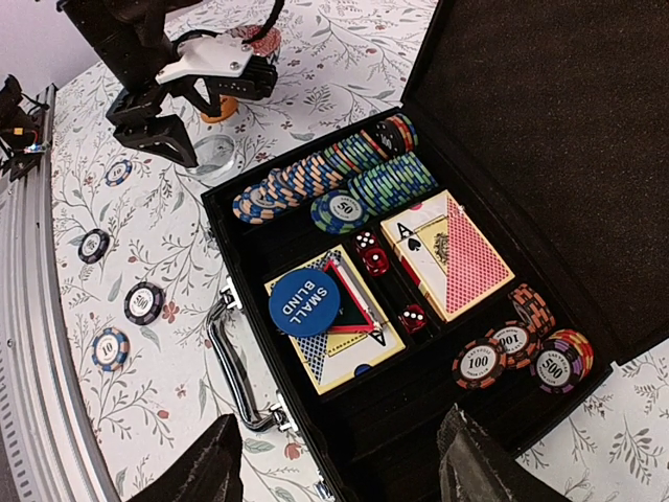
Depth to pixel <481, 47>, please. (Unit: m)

It's roughly 0.234 meters from the lens.

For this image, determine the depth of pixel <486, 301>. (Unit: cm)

23.3 centimeters or so.

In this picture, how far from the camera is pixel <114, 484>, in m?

It's 0.211 meters away.

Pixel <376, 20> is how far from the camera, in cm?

It's about 47.5 centimeters away.

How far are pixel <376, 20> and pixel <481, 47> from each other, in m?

Roughly 0.315 meters.

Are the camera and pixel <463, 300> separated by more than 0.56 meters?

no

